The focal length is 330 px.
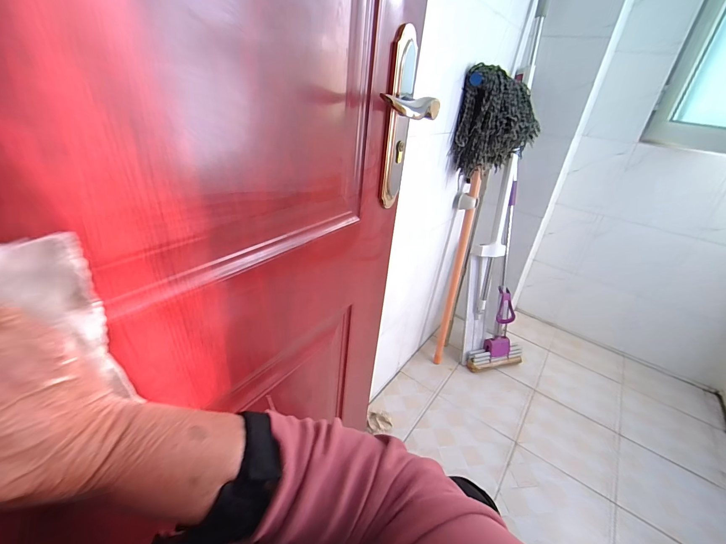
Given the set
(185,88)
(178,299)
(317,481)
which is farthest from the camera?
(178,299)

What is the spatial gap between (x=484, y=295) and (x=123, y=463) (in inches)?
51.65

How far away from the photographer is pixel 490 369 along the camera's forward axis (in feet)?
4.477

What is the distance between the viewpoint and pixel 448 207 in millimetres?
1148

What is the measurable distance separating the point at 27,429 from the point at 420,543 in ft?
0.800

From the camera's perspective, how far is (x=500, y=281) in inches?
51.84

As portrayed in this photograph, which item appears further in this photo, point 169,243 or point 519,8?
point 519,8

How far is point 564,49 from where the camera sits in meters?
1.160

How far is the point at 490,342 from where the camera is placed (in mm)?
1364

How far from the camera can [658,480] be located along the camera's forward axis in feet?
3.375

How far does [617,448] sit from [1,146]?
5.002ft

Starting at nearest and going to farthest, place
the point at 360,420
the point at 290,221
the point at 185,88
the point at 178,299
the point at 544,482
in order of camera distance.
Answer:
the point at 185,88 < the point at 178,299 < the point at 290,221 < the point at 360,420 < the point at 544,482

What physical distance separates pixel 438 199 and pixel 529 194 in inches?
19.71

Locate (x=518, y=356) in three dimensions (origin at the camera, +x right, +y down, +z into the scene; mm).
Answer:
(651, 353, 1401)

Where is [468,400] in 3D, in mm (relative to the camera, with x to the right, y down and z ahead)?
(388, 471, 1227)

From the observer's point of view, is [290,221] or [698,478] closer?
[290,221]

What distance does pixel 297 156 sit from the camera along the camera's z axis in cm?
31.9

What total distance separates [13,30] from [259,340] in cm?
28.4

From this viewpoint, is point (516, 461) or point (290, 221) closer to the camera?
point (290, 221)

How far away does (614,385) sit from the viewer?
1270 mm

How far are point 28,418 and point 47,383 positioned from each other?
18 millimetres

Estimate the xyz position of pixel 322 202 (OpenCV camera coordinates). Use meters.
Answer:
(-0.045, -0.078, 0.372)

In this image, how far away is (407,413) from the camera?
3.814ft
